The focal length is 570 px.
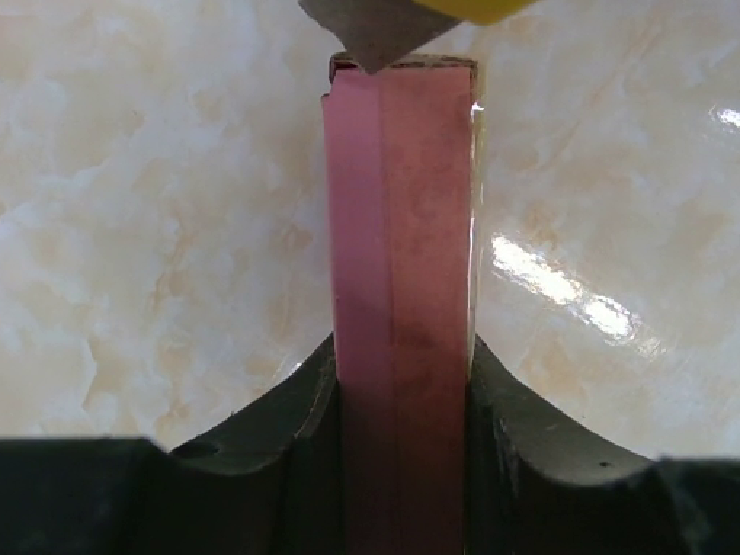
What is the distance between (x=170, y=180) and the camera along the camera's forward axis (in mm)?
184

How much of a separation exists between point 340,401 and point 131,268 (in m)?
0.118

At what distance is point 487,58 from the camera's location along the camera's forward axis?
6.50 inches

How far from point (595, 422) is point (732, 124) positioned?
0.103m

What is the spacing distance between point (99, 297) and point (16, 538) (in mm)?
180

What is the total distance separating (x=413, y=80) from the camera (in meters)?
0.090

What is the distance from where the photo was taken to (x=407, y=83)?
90mm

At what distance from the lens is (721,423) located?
184 millimetres

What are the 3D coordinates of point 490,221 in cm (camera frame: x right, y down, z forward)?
(3.8, -1.8, 17.6)

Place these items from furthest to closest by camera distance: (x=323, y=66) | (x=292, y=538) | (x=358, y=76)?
1. (x=323, y=66)
2. (x=358, y=76)
3. (x=292, y=538)

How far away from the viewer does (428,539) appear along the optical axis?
0.113m

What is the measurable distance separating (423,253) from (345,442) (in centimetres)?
3.8

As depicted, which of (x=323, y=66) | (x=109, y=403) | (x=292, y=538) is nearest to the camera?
(x=292, y=538)

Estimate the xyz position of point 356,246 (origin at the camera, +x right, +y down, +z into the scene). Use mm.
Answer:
(-2, -5, 99)

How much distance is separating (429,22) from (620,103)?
0.385ft

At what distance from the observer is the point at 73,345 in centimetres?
20.1

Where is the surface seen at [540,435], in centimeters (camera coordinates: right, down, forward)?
(2.4, 2.2, 7.9)

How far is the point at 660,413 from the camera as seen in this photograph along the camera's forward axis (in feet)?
0.608

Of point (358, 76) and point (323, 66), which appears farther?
point (323, 66)

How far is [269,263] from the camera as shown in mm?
187

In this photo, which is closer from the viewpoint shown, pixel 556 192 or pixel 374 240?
pixel 374 240

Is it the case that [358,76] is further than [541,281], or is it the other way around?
[541,281]

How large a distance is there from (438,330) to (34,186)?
0.155m
